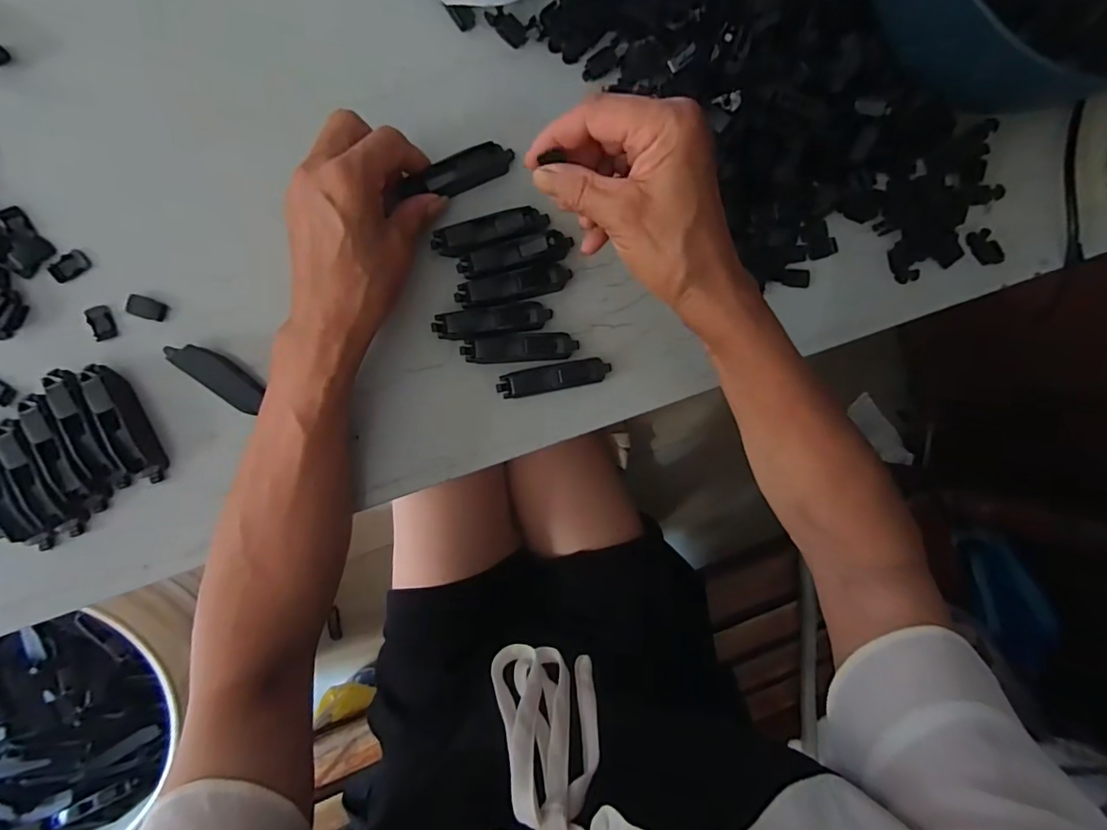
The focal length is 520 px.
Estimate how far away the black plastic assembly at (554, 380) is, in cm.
34.1
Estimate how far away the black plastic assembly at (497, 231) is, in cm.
33.3
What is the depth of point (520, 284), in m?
0.33
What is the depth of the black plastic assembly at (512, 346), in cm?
34.0
